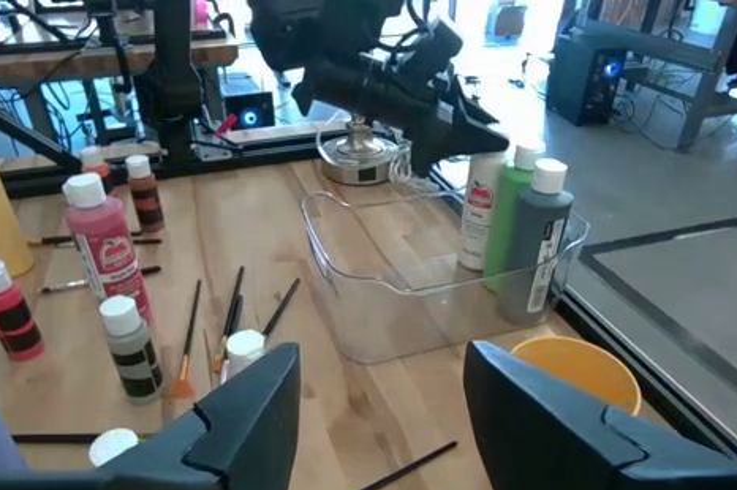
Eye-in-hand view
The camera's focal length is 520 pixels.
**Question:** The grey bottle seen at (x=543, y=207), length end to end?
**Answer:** Roughly 163 millimeters.

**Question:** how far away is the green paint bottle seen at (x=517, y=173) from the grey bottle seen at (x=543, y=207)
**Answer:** Roughly 57 millimeters.

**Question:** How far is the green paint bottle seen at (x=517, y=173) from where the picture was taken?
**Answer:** Roughly 491 millimeters.

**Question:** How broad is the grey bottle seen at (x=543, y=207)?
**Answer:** Roughly 45 millimeters.

